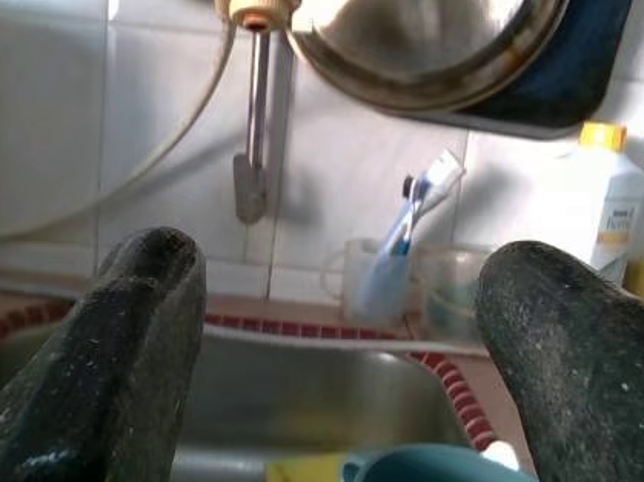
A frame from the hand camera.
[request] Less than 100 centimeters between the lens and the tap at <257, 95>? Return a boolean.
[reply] True
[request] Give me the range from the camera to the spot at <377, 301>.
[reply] ~62.6 centimeters
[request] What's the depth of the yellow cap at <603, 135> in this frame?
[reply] ~58.8 centimeters
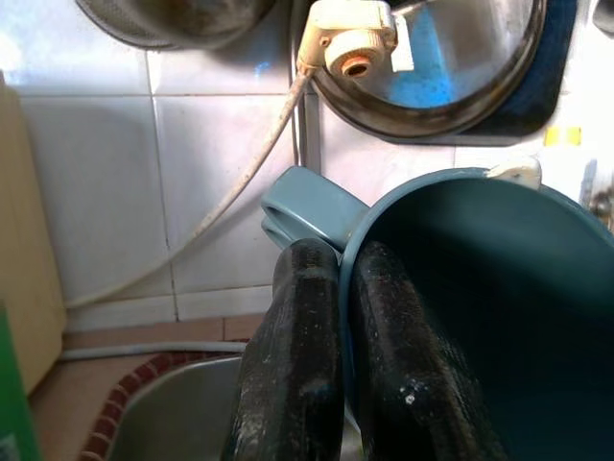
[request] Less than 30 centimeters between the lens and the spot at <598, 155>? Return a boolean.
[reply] False
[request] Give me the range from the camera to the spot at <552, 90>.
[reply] ~48.1 centimeters
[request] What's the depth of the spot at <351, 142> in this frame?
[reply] ~48.8 centimeters
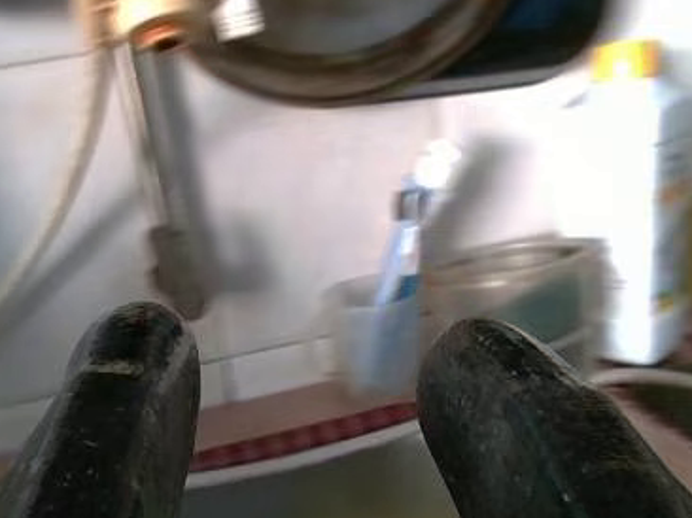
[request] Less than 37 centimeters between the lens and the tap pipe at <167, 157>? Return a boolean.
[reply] False
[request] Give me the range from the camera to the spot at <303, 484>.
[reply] ~52.2 centimeters
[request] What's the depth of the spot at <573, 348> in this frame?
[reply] ~54.1 centimeters
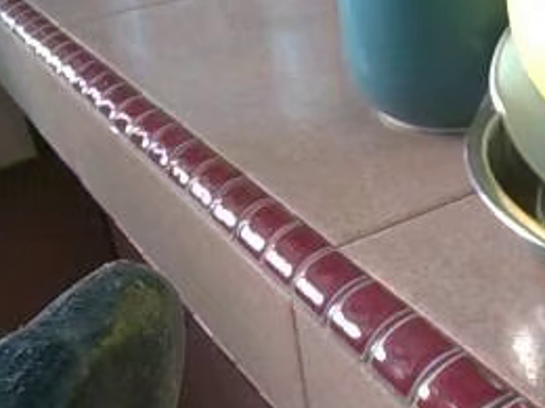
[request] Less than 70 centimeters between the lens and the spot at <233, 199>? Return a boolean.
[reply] True
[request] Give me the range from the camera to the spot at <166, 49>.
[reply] ~43.2 centimeters
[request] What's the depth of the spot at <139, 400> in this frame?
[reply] ~8.5 centimeters
